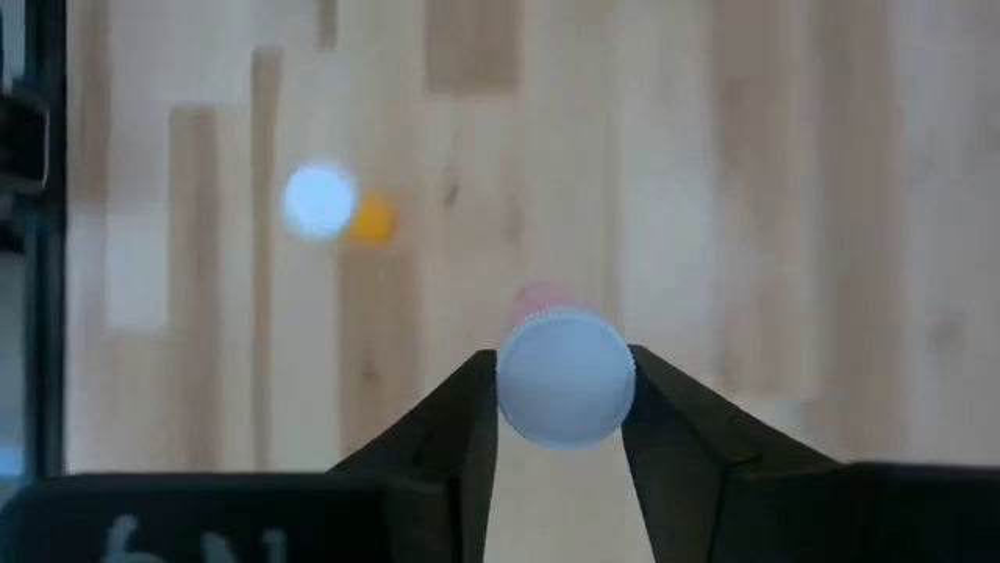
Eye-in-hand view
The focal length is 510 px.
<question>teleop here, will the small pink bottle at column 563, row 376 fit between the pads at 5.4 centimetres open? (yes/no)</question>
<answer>yes</answer>
